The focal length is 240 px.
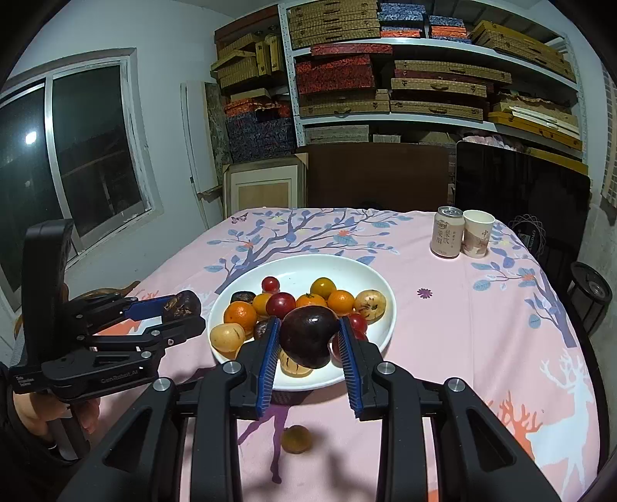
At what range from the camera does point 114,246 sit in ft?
3.226

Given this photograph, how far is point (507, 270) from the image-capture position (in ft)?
1.123

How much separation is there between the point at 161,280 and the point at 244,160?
4.633 feet

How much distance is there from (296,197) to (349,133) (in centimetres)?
50.6

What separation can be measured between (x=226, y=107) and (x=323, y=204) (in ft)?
3.556

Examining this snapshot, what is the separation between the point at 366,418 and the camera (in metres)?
0.063

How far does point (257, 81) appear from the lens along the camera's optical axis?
1299mm

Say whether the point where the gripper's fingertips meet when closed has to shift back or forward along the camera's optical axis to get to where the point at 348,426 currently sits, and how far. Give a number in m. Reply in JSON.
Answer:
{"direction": "forward", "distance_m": 0.066}

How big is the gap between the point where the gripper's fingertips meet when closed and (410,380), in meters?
0.070

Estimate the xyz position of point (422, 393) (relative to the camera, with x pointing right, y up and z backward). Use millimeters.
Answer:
(38, -44, -66)

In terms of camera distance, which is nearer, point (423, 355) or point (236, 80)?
point (423, 355)

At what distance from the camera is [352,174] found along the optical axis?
1285mm

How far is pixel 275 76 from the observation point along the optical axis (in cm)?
126.9

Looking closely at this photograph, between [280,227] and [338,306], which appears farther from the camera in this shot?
[280,227]

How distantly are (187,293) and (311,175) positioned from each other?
1307mm

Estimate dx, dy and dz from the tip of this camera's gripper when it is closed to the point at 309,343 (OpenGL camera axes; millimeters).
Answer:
(-2, -1, 22)

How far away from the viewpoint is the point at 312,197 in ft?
4.677

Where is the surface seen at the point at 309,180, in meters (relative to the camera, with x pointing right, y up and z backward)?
(-0.003, 0.506, -1.388)

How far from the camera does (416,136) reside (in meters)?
1.127

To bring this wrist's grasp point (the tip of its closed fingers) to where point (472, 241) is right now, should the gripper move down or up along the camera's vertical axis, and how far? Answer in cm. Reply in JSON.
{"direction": "up", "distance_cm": 7.9}

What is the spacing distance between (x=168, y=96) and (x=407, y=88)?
1421 mm

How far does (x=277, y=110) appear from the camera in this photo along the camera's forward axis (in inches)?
58.15

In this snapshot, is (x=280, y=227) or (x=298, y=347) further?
(x=280, y=227)

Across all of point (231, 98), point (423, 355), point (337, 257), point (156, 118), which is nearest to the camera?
point (423, 355)

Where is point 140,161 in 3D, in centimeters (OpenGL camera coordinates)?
(-103.0, 61.4, -107.2)

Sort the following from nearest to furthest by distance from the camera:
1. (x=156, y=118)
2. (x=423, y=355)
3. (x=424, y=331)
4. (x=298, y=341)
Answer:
1. (x=298, y=341)
2. (x=423, y=355)
3. (x=424, y=331)
4. (x=156, y=118)

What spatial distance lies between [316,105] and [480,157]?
94.7 centimetres
